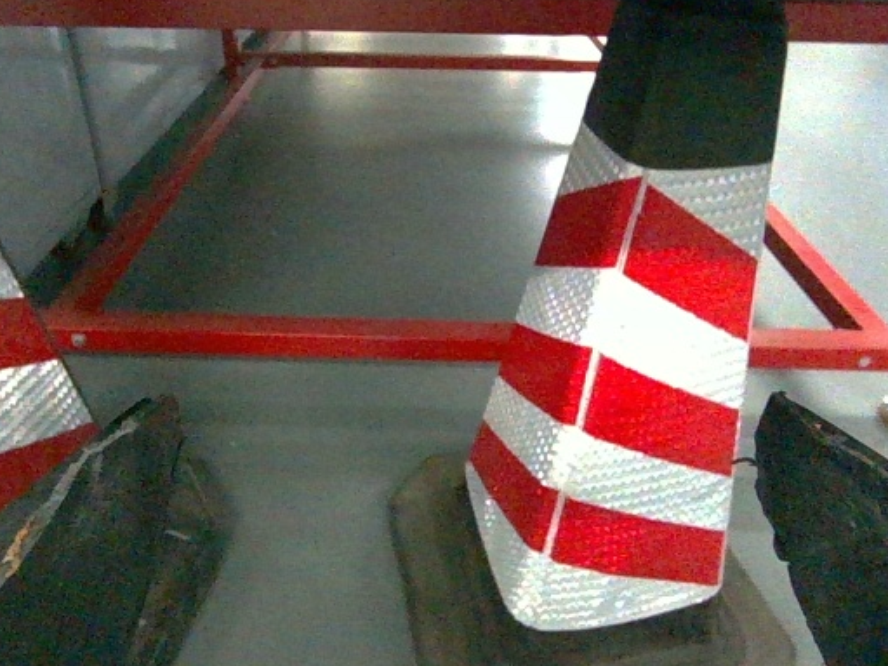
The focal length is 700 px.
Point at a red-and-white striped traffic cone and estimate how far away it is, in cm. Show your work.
Pixel: (609, 433)
Edges: (539, 254), (753, 280)
Size in the image = sqrt((753 - 539)^2 + (280 - 254)^2) = 216 px
True size ≈ 15.5 cm
Distance from the camera = focal length * true size / size in the image = 700 * 15.5 / 216 = 50.2 cm
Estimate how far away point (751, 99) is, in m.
0.429
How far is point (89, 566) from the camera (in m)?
0.077
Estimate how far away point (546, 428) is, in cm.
54.9
